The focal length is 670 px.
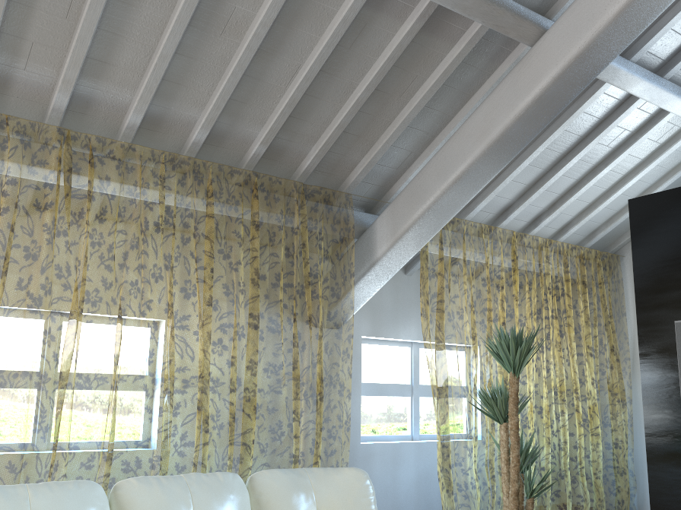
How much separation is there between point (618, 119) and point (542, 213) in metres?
1.22

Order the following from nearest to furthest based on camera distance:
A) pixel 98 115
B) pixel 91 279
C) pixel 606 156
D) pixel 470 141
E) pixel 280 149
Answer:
1. pixel 98 115
2. pixel 470 141
3. pixel 280 149
4. pixel 606 156
5. pixel 91 279

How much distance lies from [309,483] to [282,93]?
104 inches

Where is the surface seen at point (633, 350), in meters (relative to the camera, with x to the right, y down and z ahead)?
(2.97, 0.96, 6.80)

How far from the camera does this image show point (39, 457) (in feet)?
27.8

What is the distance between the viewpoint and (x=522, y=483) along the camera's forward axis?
14.2 ft

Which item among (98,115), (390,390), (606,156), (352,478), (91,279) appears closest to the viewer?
(352,478)

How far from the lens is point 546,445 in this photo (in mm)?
16348

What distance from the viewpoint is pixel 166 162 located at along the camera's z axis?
392 inches

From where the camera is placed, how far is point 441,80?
176 inches

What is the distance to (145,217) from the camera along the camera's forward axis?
32.2 feet

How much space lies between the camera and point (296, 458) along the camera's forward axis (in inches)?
503

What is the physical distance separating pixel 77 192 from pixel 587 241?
691cm

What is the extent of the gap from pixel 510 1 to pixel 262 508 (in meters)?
3.18

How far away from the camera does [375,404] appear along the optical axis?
6185 mm

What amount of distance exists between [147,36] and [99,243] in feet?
20.9

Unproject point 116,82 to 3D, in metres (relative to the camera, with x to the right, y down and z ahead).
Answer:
(-1.30, -1.00, 3.94)

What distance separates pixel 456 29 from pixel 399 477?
385 centimetres

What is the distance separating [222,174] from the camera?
33.4ft

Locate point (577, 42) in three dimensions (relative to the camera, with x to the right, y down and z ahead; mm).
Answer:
(1346, -1211, 3823)

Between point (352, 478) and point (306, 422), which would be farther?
point (306, 422)

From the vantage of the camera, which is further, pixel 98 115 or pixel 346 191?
pixel 346 191

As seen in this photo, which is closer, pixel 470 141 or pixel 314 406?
pixel 470 141
